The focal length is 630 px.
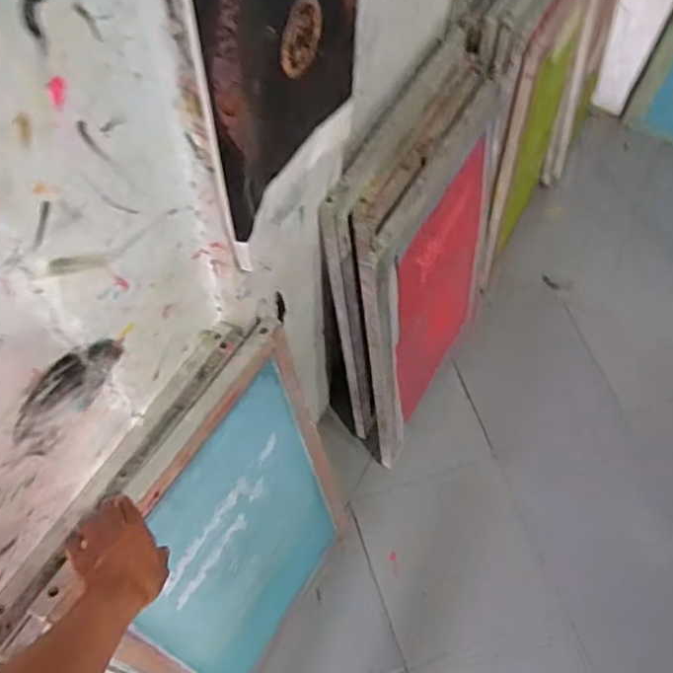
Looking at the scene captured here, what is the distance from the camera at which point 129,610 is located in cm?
54.6

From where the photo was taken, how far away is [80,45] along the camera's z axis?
1.670 ft

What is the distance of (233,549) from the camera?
39.60 inches

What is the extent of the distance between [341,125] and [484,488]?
3.329ft

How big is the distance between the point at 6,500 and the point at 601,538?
4.672ft

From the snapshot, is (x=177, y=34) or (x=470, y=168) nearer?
(x=177, y=34)

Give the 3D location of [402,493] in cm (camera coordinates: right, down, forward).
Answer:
(17.0, 40.7, 158.0)

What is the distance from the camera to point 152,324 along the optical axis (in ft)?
2.535

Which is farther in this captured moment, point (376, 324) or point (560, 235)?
point (560, 235)

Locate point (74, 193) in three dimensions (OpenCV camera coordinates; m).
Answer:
(-0.216, -0.116, 0.564)

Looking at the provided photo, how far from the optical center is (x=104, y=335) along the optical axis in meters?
0.687

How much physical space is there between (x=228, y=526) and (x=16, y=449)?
1.324 ft

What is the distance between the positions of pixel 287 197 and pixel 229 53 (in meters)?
0.309

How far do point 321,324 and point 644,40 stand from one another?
6.228ft

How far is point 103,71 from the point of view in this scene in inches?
21.21

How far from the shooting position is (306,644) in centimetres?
135.1

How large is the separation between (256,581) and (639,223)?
166.1 cm

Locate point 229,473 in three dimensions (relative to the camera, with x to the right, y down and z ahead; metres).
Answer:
(-0.155, 0.201, 0.919)

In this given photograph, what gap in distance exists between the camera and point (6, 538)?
2.262 feet

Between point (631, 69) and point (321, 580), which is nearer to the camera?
point (321, 580)

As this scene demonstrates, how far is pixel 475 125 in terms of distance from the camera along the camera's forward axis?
1.173 metres

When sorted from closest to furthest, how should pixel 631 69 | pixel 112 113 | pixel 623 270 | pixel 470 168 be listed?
1. pixel 112 113
2. pixel 470 168
3. pixel 623 270
4. pixel 631 69

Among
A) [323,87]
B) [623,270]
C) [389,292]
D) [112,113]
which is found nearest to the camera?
[112,113]
